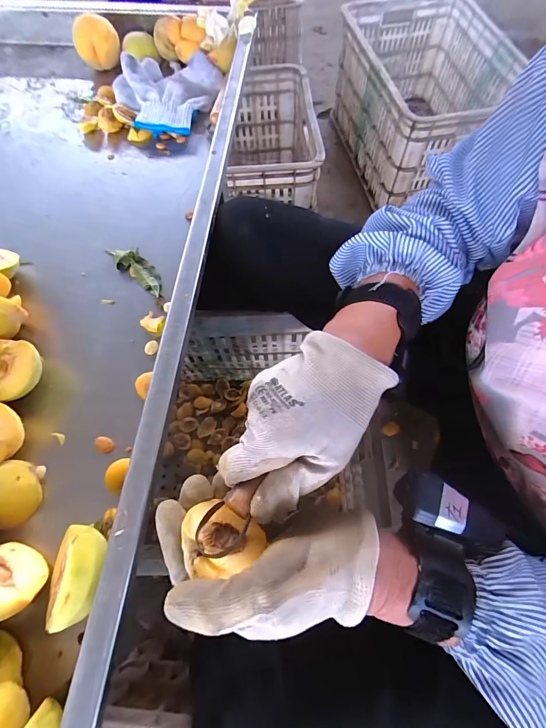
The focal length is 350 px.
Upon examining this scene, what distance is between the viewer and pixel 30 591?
27.0cm

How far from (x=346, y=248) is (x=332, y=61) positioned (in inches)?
61.90

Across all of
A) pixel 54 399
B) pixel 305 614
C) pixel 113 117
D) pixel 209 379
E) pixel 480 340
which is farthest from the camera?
pixel 209 379

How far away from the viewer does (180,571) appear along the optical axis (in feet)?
0.730

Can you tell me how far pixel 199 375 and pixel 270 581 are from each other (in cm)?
61.1

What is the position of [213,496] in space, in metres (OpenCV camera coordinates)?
(-0.042, 0.094, 0.250)

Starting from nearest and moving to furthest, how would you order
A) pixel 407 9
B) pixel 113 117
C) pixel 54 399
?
1. pixel 54 399
2. pixel 113 117
3. pixel 407 9

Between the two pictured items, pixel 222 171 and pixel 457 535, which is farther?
pixel 222 171

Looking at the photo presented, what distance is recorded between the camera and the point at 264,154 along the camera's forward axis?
3.466 feet

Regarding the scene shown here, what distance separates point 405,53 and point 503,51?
0.358 metres

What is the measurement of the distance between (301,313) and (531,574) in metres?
0.340

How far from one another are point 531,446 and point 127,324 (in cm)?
39.7

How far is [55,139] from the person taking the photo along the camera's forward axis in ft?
1.796

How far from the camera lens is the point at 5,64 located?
2.121 ft

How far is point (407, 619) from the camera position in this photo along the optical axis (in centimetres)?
20.7

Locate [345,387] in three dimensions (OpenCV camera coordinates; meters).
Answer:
(0.046, 0.015, 0.220)

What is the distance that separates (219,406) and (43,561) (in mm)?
465

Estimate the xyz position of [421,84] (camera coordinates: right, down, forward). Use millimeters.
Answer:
(517, -971, 1191)

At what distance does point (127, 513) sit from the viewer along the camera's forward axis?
0.268 meters

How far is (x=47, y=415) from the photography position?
37.1 cm

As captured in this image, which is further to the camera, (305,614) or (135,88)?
(135,88)

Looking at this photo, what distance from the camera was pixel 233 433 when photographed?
28.71 inches

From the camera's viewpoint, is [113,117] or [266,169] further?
[266,169]
